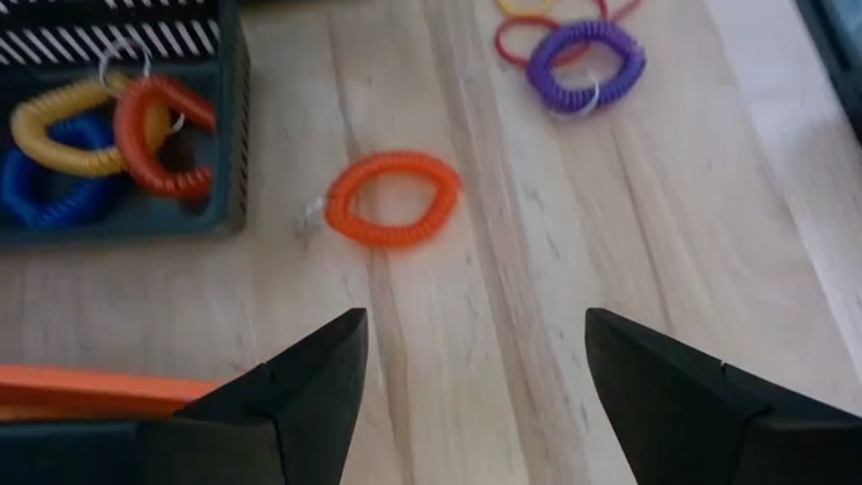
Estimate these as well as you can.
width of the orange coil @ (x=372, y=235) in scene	0.054 metres
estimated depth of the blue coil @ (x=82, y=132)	0.185 metres
